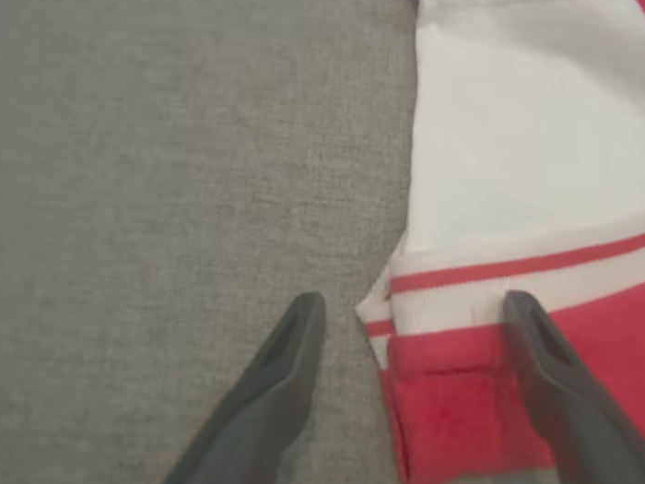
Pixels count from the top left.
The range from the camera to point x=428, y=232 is 4 inches.
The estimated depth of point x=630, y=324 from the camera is 4 inches.
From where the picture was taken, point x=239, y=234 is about 5 inches away.
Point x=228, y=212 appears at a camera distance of 5 inches.
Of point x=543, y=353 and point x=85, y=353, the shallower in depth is point x=543, y=353.
